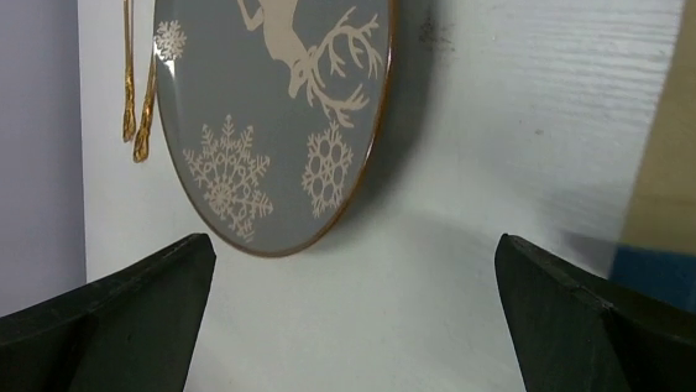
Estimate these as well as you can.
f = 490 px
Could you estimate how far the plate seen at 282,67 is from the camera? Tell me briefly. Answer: It's 24.9 cm away.
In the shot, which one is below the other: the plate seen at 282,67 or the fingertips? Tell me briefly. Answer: In the shot, the fingertips are below the plate seen at 282,67.
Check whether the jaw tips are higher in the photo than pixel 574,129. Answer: No.
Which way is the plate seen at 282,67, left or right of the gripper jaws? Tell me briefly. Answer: Looks like left.
